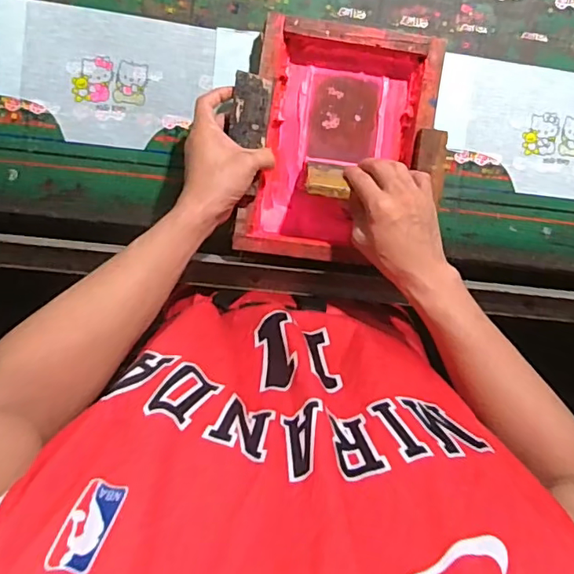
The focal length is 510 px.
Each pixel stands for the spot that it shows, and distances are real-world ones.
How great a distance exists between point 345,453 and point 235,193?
0.909 ft

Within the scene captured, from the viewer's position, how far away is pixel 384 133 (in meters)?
0.583

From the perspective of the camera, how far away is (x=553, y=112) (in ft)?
1.870

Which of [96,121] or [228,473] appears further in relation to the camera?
[96,121]

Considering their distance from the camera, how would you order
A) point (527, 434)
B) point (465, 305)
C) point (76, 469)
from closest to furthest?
point (76, 469) → point (527, 434) → point (465, 305)

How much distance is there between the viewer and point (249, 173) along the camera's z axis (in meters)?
0.510

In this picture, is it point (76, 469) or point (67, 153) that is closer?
point (76, 469)

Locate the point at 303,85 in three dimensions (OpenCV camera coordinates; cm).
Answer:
(2.1, -24.3, 56.6)

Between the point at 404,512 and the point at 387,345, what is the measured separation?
19.8 centimetres

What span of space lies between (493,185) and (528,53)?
16.8 cm

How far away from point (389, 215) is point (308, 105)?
0.619ft

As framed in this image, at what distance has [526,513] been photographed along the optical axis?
28.5 centimetres

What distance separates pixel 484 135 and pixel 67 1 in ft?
1.700

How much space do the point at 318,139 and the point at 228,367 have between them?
0.307 m

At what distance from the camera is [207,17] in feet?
1.822

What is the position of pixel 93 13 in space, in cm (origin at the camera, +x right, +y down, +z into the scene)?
(-22.5, -32.3, 56.1)

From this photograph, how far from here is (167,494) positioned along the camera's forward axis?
268mm

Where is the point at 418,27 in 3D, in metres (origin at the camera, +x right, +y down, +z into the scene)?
(0.161, -0.316, 0.553)

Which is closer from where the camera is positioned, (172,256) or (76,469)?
(76,469)

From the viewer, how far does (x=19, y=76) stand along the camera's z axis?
1.889 ft

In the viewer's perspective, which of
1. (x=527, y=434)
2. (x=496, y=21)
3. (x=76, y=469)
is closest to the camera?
(x=76, y=469)

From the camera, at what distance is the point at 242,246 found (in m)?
0.579

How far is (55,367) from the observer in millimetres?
433
